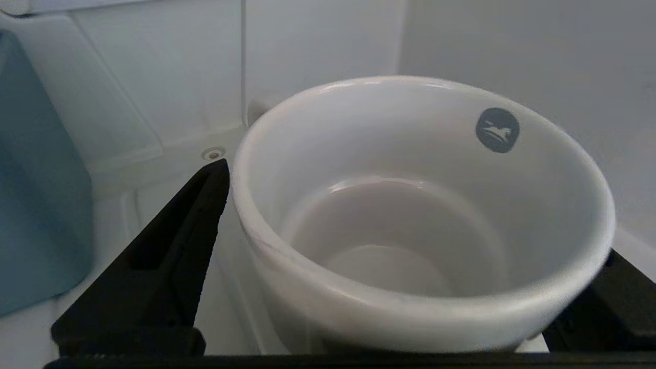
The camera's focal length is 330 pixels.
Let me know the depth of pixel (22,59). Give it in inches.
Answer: 5.3 inches
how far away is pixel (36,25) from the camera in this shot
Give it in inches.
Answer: 5.4 inches
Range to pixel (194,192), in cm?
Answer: 9.7 centimeters
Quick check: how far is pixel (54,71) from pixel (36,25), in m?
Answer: 0.019 meters
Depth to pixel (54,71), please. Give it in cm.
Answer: 14.8 centimeters
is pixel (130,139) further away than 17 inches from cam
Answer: no
